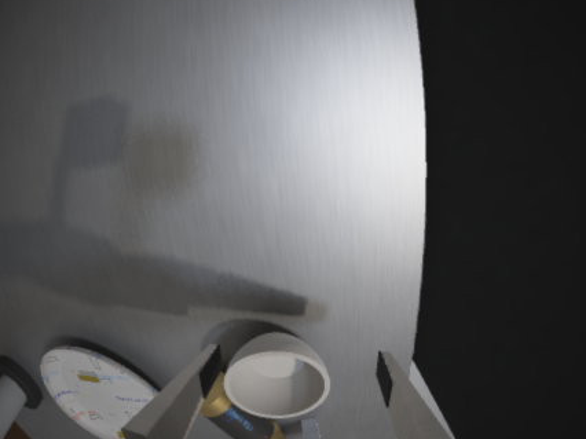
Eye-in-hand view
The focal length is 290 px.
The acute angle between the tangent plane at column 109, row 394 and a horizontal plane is 0 degrees.
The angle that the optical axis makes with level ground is 73 degrees.
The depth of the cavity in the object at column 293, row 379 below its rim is 35 mm.
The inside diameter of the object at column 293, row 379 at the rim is 73 mm.
